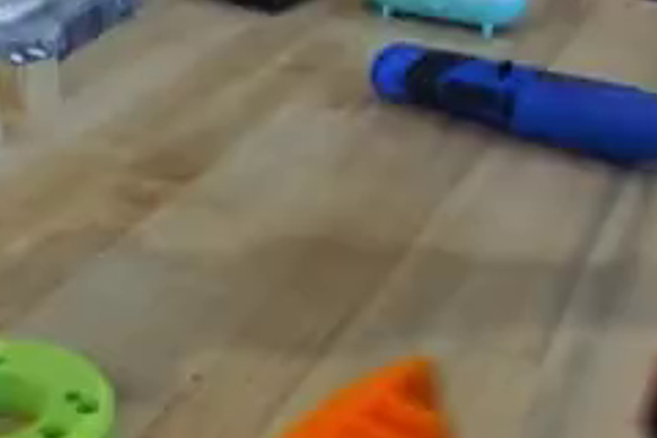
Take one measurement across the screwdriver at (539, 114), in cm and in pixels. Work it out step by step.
Physical size ≈ 4.2 cm
Endpoints: (533, 138), (550, 72)
Size in pixels = √((550 − 533)² + (138 − 72)²) = 68 px
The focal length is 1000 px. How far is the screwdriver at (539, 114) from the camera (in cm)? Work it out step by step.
Depth = focal length × physical size / size in pixels = 1000 × 4.2 / 68 = 61.8 cm
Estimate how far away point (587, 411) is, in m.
0.440
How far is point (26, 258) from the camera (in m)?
0.509
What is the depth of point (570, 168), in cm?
62.5
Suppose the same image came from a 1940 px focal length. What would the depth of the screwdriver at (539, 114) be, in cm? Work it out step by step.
Depth = focal length × physical size / size in pixels = 1940 × 4.2 / 68 = 119.8 cm
